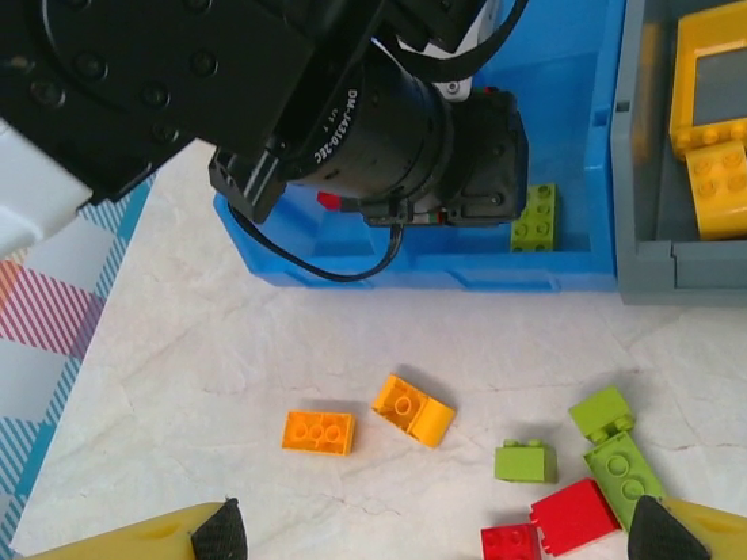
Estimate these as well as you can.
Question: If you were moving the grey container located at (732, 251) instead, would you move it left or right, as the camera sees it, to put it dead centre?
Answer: left

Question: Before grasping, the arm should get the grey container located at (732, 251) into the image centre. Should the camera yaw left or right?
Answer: right

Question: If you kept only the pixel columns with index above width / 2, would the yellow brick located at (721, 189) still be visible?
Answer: yes

